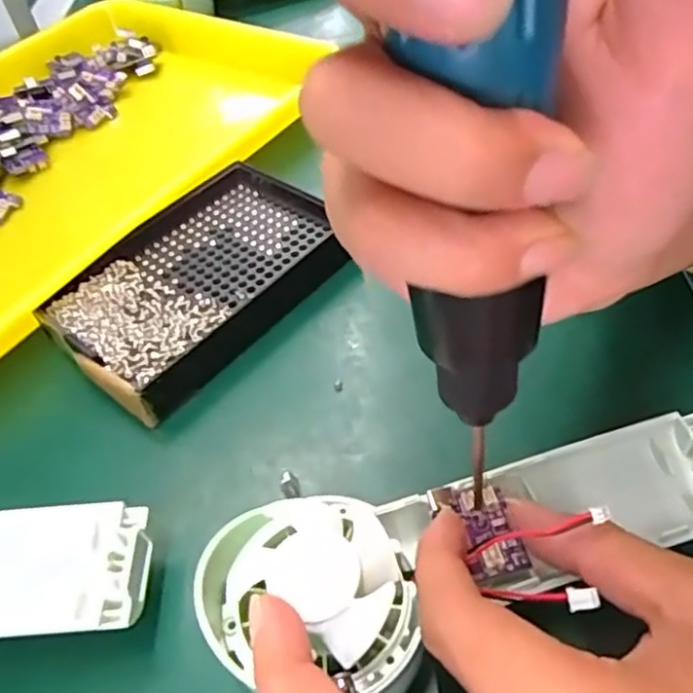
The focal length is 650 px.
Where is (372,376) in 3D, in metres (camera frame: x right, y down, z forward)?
(0.011, 0.013, 0.290)

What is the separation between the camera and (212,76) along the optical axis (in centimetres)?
50.6

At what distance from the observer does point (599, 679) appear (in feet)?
0.45

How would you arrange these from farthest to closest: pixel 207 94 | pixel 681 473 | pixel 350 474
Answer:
pixel 207 94 > pixel 350 474 > pixel 681 473

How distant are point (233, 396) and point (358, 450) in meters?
0.07

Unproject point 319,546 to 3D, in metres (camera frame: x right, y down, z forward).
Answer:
(-0.008, 0.059, 0.194)

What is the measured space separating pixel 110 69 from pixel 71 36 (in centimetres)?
6.5

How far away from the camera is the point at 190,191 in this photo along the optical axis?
352 millimetres

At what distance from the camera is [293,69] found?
46.3 centimetres

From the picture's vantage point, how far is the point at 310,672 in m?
0.16

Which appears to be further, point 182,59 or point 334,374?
point 182,59

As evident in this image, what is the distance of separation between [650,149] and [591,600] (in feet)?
0.36

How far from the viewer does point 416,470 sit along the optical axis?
0.846 ft

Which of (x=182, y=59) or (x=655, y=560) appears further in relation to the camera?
(x=182, y=59)

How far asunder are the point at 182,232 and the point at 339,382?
0.415 ft

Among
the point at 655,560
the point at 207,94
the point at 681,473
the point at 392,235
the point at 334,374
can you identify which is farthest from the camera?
the point at 207,94

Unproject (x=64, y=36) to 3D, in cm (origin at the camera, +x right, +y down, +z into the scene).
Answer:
(-21.4, -23.6, 50.1)

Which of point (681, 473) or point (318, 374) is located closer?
point (681, 473)

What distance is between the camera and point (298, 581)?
0.19 meters

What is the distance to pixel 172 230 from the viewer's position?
1.135 feet

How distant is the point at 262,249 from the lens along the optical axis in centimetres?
33.1

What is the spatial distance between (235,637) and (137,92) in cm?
40.7

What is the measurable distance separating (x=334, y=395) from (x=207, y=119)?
1.004 ft
